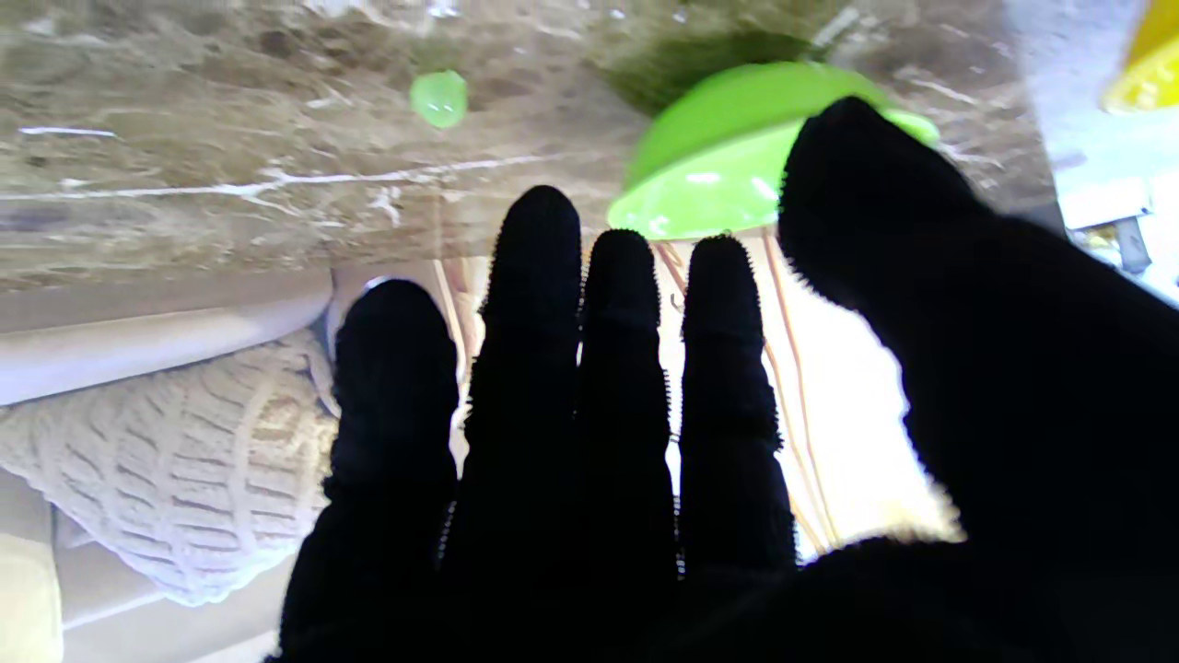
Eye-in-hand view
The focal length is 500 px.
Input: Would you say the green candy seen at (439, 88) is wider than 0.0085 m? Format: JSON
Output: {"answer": true}
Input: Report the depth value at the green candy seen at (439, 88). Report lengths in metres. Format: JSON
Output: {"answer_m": 0.189}
